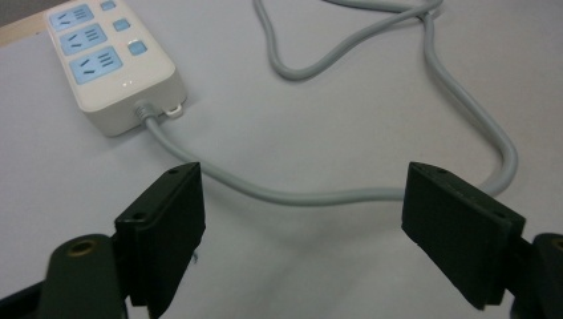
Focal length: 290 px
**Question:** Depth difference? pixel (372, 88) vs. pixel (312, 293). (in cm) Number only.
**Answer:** 8.2

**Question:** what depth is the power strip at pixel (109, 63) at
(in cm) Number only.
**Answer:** 21.7

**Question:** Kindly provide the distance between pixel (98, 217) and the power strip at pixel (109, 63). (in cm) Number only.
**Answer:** 11.7

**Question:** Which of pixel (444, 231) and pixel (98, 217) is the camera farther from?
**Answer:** pixel (98, 217)

